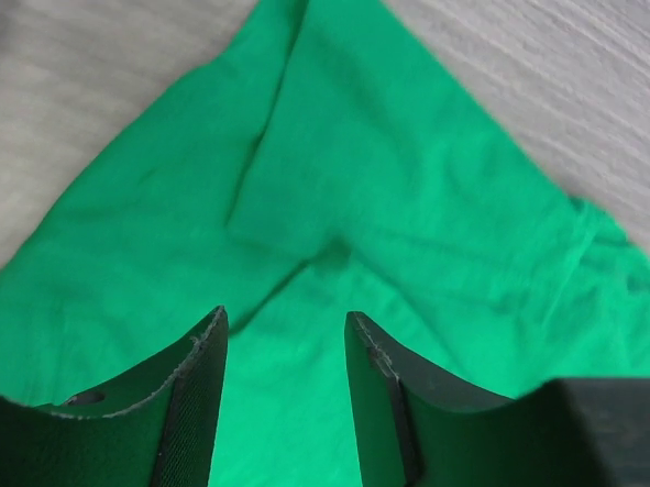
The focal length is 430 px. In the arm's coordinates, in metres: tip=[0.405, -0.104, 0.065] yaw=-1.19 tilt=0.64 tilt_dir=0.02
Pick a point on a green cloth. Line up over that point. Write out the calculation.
Green cloth: pixel (316, 176)
Spot straight below the gripper: (265, 281)
Offset right in the picture ~ 0.021 m
Offset up in the picture ~ 0.044 m
Picture right, in the arm's axes = (cos(yaw), sin(yaw)) = (cos(-1.19), sin(-1.19)) = (0.372, -0.928)
Picture up, in the arm's axes = (-sin(yaw), cos(yaw)) = (0.928, 0.372)
Move = offset right * picture right + offset up * picture up = 0.021 * (0.372, -0.928) + 0.044 * (0.928, 0.372) = (0.049, -0.003) m
New position = tip + move = (0.405, -0.104) + (0.049, -0.003) = (0.454, -0.107) m
Length of the move = sqrt(0.049**2 + (-0.003)**2) = 0.049 m
Lined up before the move (within 0.02 m)? 0.049 >= 0.02, so no
